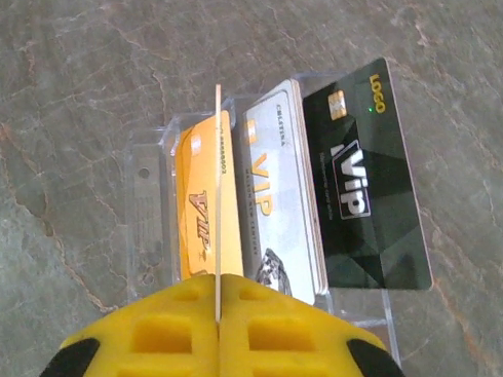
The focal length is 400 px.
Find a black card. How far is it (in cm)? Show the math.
Pixel: (374, 244)
Edge pixels: (340, 79), (381, 288)
Size in pixels = √((381 - 340)² + (288 - 79)²) = 213 px
Actual size ≈ 8.4 cm
Distance from the camera = focal length · actual size / size in pixels = 400 · 8.4 / 213 = 15.8 cm
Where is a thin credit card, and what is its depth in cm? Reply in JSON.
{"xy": [273, 209], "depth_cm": 17.0}
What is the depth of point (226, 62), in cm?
27.4
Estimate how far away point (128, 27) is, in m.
0.271
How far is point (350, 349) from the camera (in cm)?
6.1
